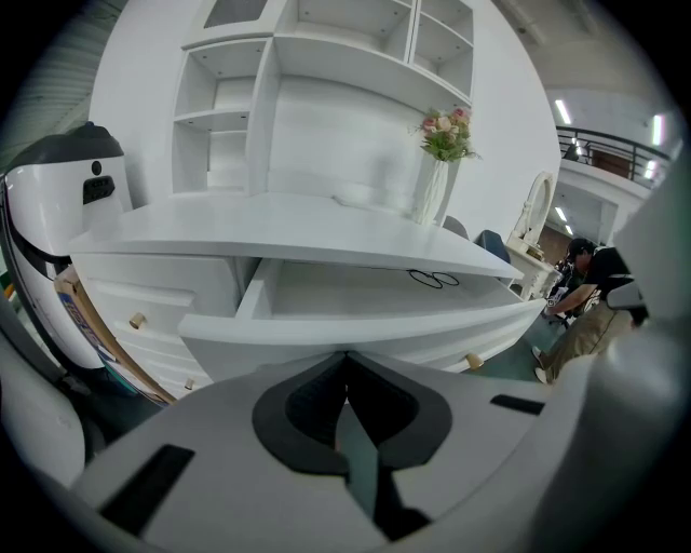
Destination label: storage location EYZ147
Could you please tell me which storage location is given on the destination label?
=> EYZ147
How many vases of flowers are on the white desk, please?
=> One vase
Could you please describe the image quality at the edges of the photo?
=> The view is a wide fisheye image with curved distortion and dark corners.
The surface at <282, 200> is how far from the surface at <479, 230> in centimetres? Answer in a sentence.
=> The surface at <479, 230> and the surface at <282, 200> are 126.2 centimetres apart.
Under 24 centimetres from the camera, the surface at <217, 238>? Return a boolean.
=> true
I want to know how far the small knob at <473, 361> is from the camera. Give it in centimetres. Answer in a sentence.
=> Looking through the camera, the small knob at <473, 361> is about 15.6 centimetres away.
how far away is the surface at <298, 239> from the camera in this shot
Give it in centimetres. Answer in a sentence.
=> In this image, the depth of the surface at <298, 239> is roughly 17.4 centimetres.
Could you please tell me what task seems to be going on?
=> The robot seems to be working at an open drawer that has a pair of glasses in it.
